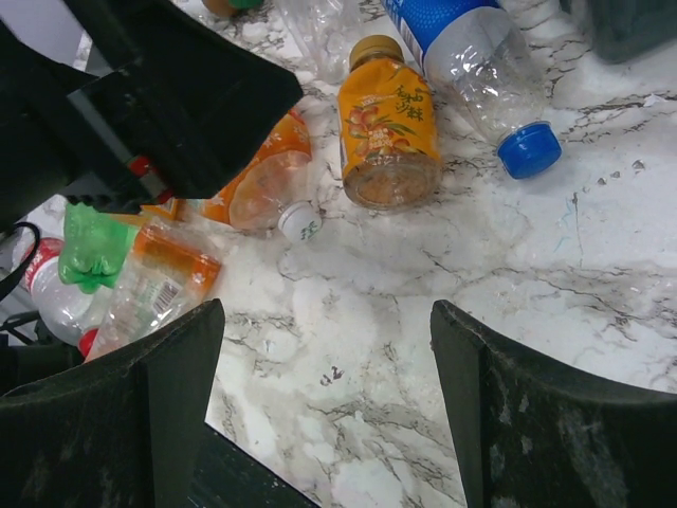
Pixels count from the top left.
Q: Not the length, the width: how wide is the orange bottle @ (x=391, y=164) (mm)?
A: 58 mm.
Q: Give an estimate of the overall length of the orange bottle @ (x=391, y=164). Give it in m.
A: 0.124 m.
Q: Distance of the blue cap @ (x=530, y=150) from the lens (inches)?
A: 8.8 in.
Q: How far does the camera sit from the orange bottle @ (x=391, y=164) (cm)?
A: 24.1 cm.
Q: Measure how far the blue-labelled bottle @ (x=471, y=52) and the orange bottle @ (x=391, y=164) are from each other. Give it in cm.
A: 7.9 cm.
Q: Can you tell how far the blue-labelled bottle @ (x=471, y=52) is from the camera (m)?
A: 0.237 m.
